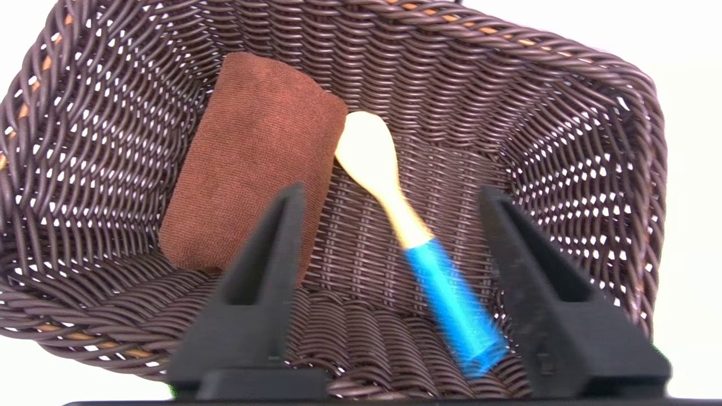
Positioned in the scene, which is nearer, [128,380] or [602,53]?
[602,53]

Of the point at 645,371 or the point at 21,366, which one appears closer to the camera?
the point at 645,371

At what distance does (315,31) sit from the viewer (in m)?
0.207

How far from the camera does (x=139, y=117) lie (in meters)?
0.209

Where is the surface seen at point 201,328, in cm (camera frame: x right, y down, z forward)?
(-3.4, 2.7, 7.8)

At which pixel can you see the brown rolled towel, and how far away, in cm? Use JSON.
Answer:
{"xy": [254, 153], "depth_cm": 18.6}

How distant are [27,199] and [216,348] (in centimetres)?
14.7

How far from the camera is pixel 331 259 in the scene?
0.250m

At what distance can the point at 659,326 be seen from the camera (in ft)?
0.895

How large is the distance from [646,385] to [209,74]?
27.0 centimetres

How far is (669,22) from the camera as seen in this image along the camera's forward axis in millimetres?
341

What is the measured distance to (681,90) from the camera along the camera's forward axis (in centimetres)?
32.7

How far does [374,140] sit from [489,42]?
3.73 inches

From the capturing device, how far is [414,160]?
0.269 meters

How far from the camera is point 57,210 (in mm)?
170

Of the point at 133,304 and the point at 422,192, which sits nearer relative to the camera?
the point at 133,304

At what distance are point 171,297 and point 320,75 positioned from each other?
0.160 m

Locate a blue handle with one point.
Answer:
(451, 301)

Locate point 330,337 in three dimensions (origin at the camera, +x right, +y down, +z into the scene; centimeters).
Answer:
(-1.5, 6.8, 18.6)
